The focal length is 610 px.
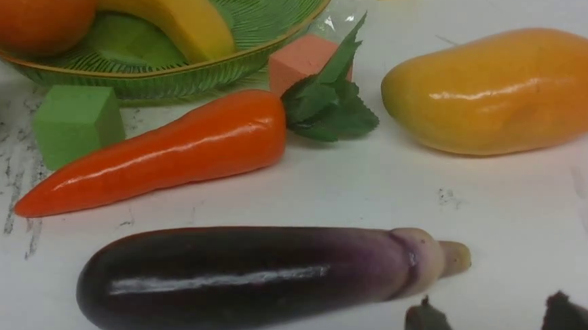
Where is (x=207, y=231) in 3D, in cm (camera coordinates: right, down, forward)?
(-3.6, 2.8, 25.6)

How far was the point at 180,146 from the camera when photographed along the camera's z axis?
1.002ft

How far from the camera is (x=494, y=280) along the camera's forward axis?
278mm

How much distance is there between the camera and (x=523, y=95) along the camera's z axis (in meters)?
0.309

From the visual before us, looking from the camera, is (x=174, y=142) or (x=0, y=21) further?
(x=0, y=21)

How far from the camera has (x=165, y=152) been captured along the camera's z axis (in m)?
0.304

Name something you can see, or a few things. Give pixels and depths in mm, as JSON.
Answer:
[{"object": "eggplant", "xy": [240, 279], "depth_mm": 234}]

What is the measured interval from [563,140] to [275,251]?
0.178 meters

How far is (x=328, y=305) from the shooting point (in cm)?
24.6

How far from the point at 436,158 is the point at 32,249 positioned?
0.703ft

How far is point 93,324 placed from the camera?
25.7cm

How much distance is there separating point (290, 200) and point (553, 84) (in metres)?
0.138

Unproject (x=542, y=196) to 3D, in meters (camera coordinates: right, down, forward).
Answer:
(0.124, 0.016, 0.318)

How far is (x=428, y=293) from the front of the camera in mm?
271

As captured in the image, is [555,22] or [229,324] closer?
[229,324]

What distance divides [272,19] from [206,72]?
114 millimetres

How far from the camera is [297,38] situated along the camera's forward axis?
0.386 metres

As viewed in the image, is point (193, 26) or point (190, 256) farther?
point (193, 26)
